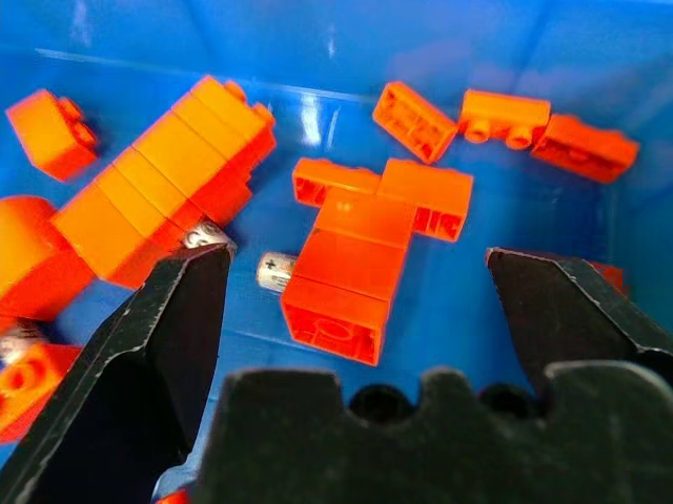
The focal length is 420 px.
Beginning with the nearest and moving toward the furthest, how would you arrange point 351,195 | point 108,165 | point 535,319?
point 535,319
point 351,195
point 108,165

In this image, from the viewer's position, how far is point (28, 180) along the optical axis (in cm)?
18.1

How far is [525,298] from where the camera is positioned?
8.6 centimetres

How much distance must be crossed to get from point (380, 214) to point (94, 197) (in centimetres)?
9.8

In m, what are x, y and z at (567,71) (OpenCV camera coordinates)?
(0.084, -0.064, 0.147)

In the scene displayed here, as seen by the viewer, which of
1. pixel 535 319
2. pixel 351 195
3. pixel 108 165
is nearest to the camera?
pixel 535 319

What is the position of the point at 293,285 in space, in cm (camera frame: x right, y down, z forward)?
(-1.2, 1.0, 12.8)

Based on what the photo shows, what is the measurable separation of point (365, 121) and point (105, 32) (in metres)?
0.12

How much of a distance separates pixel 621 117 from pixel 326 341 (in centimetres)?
14.0

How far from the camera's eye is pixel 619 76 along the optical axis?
143mm

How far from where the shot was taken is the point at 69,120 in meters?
0.18

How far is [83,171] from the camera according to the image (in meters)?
0.18

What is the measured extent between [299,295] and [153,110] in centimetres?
12.4

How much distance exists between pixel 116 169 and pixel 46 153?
0.156 ft

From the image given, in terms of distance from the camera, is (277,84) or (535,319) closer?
(535,319)

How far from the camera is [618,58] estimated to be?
0.14 m

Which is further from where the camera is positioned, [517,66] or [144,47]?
[144,47]

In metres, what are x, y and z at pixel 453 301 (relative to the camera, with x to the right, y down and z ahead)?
(0.045, 0.019, 0.152)

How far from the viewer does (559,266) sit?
0.247 ft

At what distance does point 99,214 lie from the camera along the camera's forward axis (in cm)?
13.9

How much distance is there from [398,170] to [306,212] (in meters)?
0.04

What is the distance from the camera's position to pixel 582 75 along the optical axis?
0.15 meters

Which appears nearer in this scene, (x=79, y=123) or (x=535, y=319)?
(x=535, y=319)
